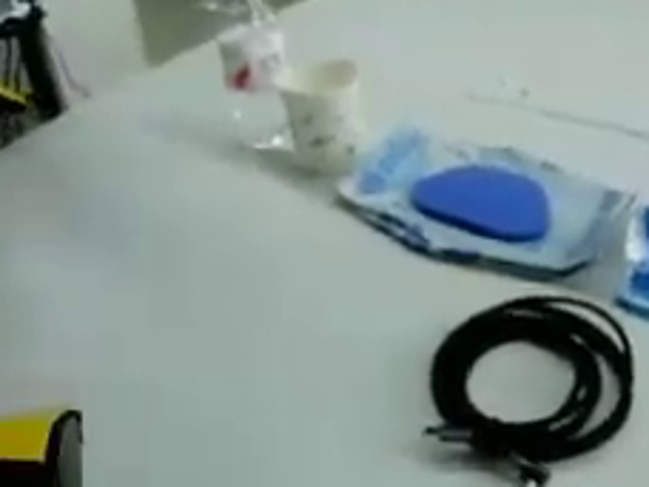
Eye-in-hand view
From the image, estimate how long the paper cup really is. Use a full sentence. The overall length of the paper cup works out to 9.7 centimetres.
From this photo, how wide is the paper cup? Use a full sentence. The physical width of the paper cup comes out to 5.9 centimetres.
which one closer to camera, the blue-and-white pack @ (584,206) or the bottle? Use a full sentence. Between the blue-and-white pack @ (584,206) and the bottle, the one that comes first in depth is the blue-and-white pack.
